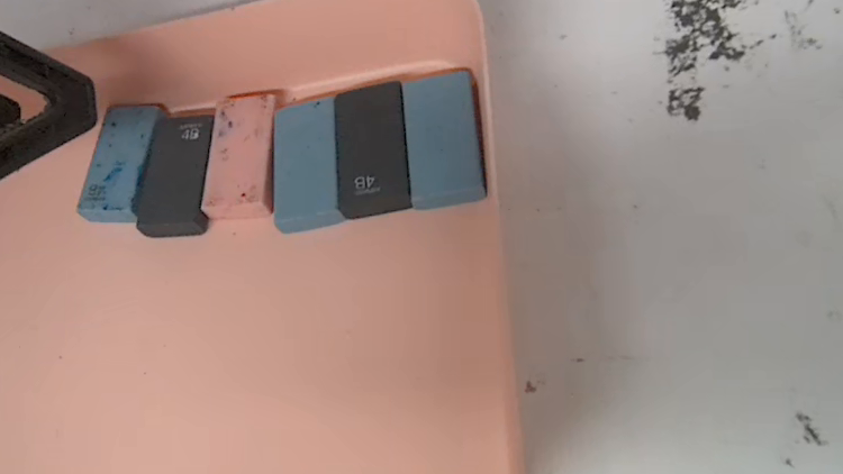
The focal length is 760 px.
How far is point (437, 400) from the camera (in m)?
0.24
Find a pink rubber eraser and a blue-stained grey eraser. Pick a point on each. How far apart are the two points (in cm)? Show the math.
Pink rubber eraser: at (235, 191), depth: about 27.7 cm
Blue-stained grey eraser: at (437, 97), depth: about 26.8 cm
Offset across the image: about 7.9 cm
Depth offset = 27.7 - 26.8 = 0.9 cm
Total distance = sqrt(offset across the image^2 + depth offset^2) = sqrt(7.9^2 + 0.9^2) = 8.0 cm
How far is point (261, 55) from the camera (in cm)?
28.6
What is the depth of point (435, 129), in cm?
26.4
